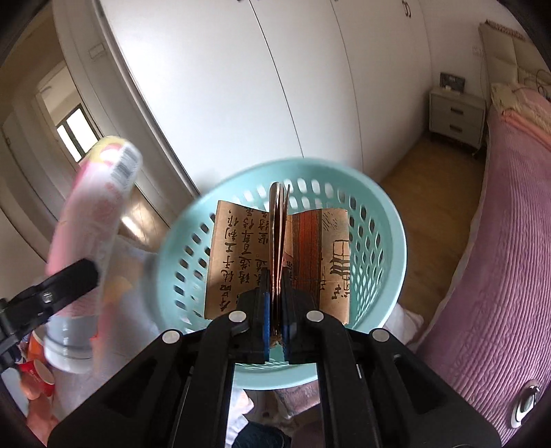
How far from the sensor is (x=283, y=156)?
2.095 feet

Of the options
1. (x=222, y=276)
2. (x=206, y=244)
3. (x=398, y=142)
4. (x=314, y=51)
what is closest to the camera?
(x=222, y=276)

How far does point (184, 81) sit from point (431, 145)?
5.557ft

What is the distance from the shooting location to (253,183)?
11.39 inches

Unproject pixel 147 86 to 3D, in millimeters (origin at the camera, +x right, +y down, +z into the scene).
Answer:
(-262, -279, 307)

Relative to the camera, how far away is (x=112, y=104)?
2.039 feet

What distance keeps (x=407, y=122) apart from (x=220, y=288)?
1.512 metres

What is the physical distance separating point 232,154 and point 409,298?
0.816 meters

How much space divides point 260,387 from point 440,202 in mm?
1256

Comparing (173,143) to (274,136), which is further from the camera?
(274,136)

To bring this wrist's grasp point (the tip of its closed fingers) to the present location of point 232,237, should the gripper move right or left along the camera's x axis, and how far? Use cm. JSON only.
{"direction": "left", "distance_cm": 2.8}

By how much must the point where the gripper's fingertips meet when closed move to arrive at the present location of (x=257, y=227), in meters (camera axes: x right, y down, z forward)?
(-0.013, -0.034, 0.003)

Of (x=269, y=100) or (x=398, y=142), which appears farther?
(x=398, y=142)

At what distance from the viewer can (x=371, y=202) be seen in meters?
0.216

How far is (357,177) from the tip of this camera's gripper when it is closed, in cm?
16.6

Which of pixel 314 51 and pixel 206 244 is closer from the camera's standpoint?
pixel 206 244

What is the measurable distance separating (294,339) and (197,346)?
0.036 metres

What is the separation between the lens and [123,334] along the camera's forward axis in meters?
0.164

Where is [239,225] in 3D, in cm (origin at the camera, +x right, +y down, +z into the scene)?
(-2.2, 0.1, 13.3)

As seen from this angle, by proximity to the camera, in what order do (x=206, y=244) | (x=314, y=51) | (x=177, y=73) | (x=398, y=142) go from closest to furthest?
(x=206, y=244) → (x=177, y=73) → (x=314, y=51) → (x=398, y=142)

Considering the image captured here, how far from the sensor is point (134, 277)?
0.230 metres

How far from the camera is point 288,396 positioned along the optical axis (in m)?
0.287

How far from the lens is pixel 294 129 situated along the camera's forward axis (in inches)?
24.31

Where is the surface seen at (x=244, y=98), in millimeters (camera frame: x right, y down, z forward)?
(-79, -317, 468)

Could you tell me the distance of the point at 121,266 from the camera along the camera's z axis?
9.26 inches

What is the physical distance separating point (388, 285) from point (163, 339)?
0.160 meters

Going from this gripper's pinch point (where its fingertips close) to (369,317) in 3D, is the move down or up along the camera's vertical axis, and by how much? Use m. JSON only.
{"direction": "down", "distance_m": 0.035}
